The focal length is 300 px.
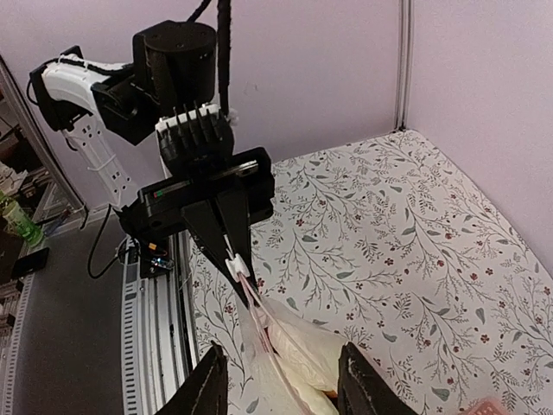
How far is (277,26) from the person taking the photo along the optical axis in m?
0.606

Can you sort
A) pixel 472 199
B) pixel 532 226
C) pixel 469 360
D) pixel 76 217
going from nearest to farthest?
pixel 469 360, pixel 532 226, pixel 472 199, pixel 76 217

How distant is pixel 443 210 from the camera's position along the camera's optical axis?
0.591m

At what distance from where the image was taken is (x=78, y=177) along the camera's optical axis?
0.695m

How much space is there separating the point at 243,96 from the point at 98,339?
65.1 cm

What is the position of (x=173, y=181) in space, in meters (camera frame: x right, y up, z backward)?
(-0.074, 0.017, -0.200)

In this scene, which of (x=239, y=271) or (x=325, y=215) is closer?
(x=239, y=271)

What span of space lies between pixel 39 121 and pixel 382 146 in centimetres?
93.2

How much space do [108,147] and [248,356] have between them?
43.7 centimetres

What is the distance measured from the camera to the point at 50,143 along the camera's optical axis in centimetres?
60.5

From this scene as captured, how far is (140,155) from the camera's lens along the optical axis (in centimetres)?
73.8

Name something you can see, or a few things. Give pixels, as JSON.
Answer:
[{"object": "bag", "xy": [302, 354]}]

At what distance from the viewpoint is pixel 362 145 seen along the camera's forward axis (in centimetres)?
80.0

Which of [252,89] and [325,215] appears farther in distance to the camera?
[252,89]

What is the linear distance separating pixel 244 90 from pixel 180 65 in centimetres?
54.1

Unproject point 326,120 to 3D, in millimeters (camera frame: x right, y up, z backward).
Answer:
(139, 244, -815)

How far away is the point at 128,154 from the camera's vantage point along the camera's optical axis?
72.5 centimetres

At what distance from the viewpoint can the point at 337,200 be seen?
66.4 centimetres
